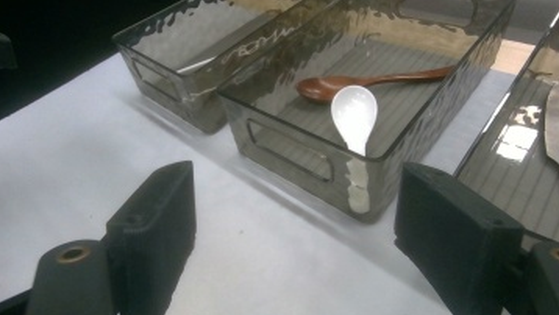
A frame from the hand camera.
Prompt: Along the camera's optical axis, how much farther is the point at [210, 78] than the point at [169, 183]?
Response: 9.6 inches, approximately.

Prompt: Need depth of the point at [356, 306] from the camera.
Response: The camera is 8.8 inches from the point at [356, 306].

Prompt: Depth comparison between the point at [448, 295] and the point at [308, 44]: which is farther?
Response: The point at [308, 44], by depth.

